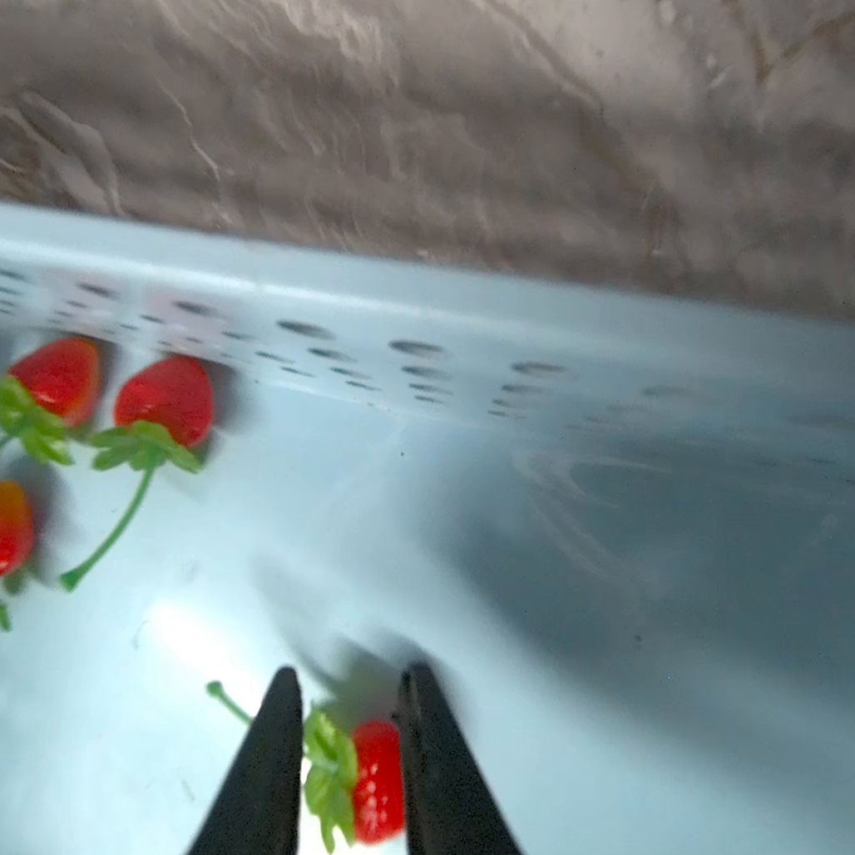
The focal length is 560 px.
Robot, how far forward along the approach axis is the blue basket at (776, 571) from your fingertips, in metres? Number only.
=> 0.030
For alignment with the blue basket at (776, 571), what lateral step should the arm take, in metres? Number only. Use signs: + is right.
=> 0.089
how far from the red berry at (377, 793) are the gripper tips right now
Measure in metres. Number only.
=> 0.043
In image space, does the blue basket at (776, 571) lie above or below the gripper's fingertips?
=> above
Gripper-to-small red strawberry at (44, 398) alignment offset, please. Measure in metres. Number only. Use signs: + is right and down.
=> (-0.079, -0.024)
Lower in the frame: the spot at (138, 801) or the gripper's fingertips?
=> the spot at (138, 801)
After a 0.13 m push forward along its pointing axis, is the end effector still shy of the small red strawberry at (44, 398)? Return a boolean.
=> false
